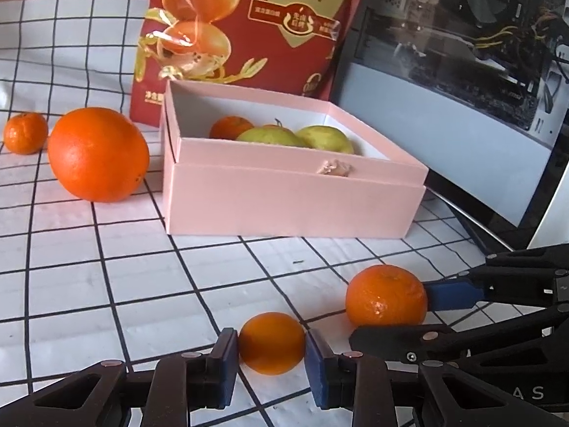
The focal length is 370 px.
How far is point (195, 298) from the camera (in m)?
0.198
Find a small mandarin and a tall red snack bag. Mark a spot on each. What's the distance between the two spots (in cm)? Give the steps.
Small mandarin: pixel (270, 341), depth: about 14.5 cm
Tall red snack bag: pixel (262, 10), depth: about 35.3 cm
Gap across the image: about 30.9 cm
Depth gap = 35.3 - 14.5 = 20.8 cm
Distance = sqrt(gap across the image^2 + depth gap^2) = sqrt(30.9^2 + 20.8^2) = 37.2 cm
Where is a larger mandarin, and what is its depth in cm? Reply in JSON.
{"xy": [387, 295], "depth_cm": 18.3}
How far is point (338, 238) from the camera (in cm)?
28.5
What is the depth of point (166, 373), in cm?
8.7
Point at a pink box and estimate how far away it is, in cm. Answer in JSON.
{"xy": [287, 202], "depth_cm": 25.0}
